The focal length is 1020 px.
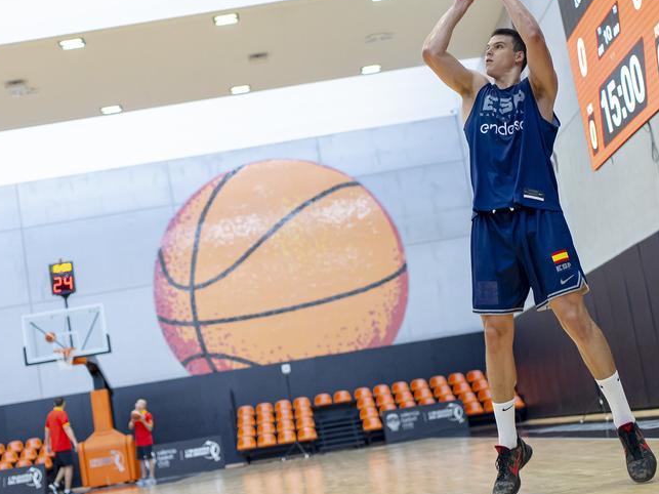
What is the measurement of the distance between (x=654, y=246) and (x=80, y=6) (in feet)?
20.1

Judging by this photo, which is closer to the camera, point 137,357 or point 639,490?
point 639,490

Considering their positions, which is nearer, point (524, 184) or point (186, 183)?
point (524, 184)

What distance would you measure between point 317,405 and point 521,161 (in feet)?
39.8

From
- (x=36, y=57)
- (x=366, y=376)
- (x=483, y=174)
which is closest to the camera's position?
(x=483, y=174)

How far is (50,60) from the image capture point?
36.2ft

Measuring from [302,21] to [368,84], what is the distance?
18.4ft

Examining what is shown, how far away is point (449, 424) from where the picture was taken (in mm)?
13740

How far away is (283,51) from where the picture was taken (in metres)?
12.2

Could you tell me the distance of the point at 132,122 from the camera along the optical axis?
1671 cm

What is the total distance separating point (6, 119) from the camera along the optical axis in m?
13.0

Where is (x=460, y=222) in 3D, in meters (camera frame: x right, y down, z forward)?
(2.13, -0.40, 16.76)

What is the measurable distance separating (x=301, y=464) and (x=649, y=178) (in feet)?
17.9

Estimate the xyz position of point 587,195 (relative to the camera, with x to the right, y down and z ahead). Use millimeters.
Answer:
(2492, -503, 9994)

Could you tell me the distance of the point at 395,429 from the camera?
13930 mm

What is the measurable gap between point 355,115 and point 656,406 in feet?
32.1

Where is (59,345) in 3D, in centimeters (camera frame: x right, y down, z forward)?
(-420, 154, 1571)

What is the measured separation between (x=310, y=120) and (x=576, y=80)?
9008mm

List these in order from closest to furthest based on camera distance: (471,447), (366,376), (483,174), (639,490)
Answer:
(639,490)
(483,174)
(471,447)
(366,376)

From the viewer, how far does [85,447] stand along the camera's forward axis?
1409cm

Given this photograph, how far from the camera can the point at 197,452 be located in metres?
14.1

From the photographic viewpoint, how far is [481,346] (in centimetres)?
1635

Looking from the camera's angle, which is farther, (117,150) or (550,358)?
(117,150)
